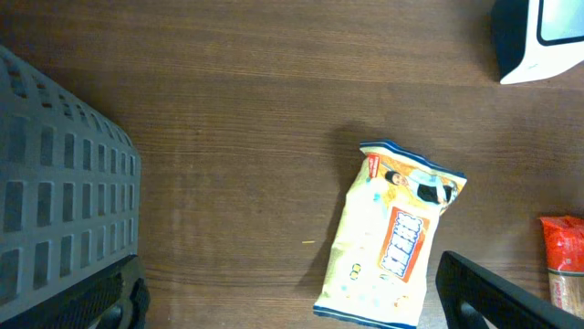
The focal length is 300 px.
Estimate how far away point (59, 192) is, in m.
0.19
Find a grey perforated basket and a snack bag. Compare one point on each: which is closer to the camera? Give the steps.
Grey perforated basket: at (69, 158), depth ~ 20.2 cm
Snack bag: at (404, 190), depth ~ 33.8 cm
Compare the depths: 20.2 < 33.8
Closer to the camera: grey perforated basket
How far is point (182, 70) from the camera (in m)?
0.39
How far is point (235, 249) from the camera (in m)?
0.37
